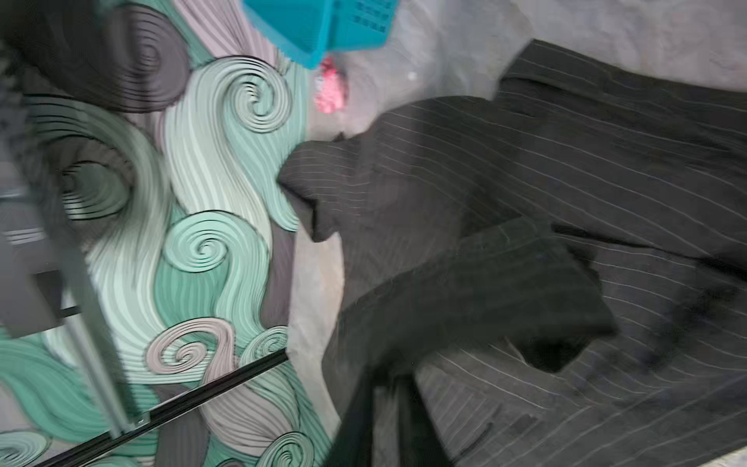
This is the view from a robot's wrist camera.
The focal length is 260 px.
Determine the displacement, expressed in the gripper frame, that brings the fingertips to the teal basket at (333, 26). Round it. Left: 4 cm, up: 14 cm and forward: 24 cm
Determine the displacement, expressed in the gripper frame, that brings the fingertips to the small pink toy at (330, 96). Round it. Left: 7 cm, up: 8 cm and forward: 36 cm
